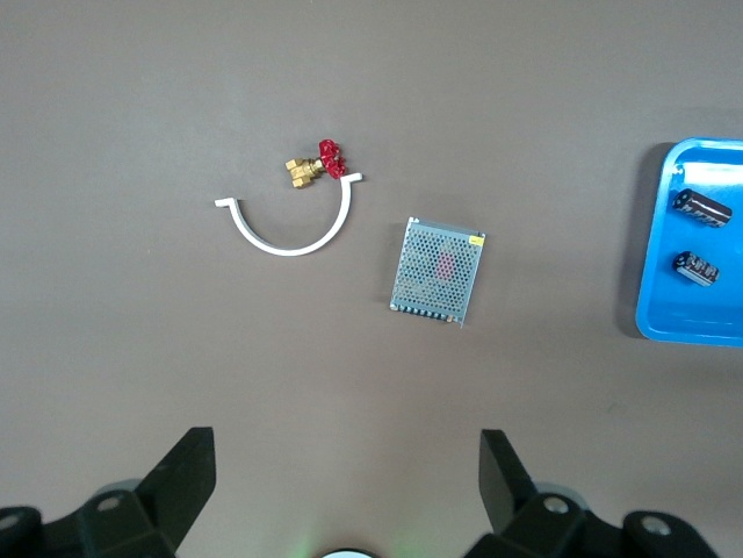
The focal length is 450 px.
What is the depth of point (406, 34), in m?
0.574
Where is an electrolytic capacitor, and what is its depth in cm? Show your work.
Position in the image: (687, 262)
Edge pixels: (676, 257), (715, 280)
Size in the image = sqrt((715 - 676)^2 + (280 - 257)^2) = 45 px
Actual size: about 6.0 cm
Distance = focal length * actual size / size in the image = 450 * 6.0 / 45 = 60.0 cm
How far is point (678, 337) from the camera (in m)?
0.601
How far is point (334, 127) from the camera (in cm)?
59.8
